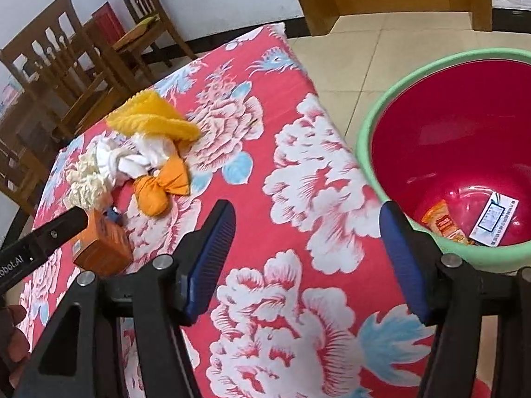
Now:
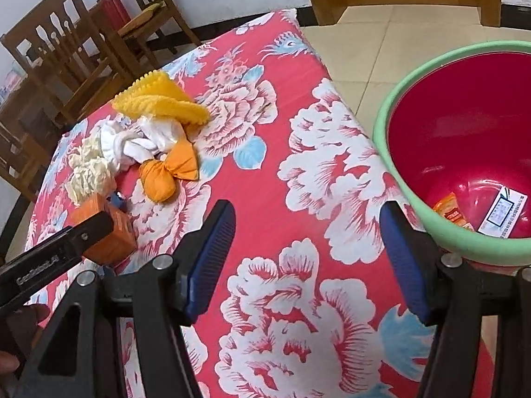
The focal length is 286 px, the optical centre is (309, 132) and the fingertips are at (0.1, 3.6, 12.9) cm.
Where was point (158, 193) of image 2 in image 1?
[152, 207]
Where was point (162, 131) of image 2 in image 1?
[154, 148]
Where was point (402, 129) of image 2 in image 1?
[386, 140]
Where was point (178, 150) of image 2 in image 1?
[170, 166]
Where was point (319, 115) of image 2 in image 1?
[303, 130]
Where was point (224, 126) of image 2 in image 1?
[213, 142]
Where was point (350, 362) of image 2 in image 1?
[331, 367]
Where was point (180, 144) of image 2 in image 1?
[172, 160]
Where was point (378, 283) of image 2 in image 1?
[358, 291]
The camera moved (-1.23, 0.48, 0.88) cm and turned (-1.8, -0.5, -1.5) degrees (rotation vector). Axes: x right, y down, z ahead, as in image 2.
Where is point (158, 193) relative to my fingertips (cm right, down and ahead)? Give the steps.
Same point in image 1: (152, 207)
Lens distortion: too large to triangulate
Estimated depth ≈ 23.0 cm
Right of the camera ≈ -13.7 cm
Down from the camera ≈ 5.6 cm
Offset = (right, down, depth) - fingertips = (-13.7, 5.6, 23.0) - (0.1, 3.6, 12.9) = (-13.8, 2.0, 10.1) cm
Between the fingers? no
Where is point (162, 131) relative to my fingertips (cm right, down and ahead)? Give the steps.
Same point in image 1: (154, 148)
Lens distortion: too large to triangulate
Estimated depth ≈ 27.5 cm
Right of the camera ≈ -15.6 cm
Down from the camera ≈ 0.0 cm
Offset = (right, down, depth) - fingertips = (-15.6, 0.0, 27.5) - (0.1, 3.6, 12.9) = (-15.7, -3.6, 14.6) cm
Between the fingers? no
